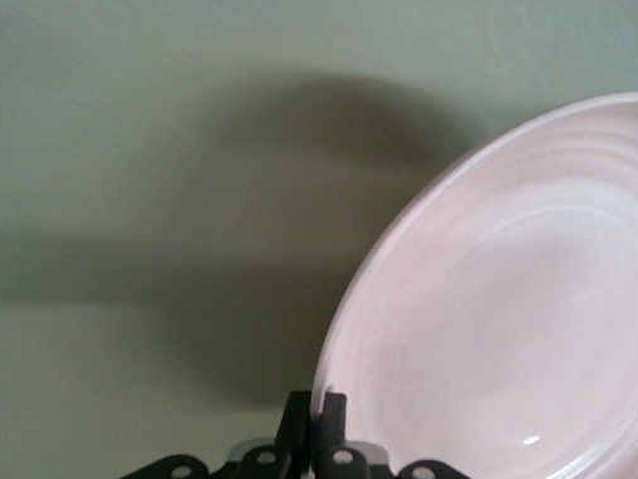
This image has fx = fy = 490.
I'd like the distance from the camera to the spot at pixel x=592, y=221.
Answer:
0.172 m
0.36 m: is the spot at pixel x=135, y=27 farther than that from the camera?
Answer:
nope
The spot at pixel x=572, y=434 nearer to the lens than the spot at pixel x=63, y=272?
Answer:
yep
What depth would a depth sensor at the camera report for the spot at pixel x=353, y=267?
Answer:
0.272 m
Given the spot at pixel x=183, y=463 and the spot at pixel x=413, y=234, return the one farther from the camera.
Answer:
the spot at pixel x=413, y=234
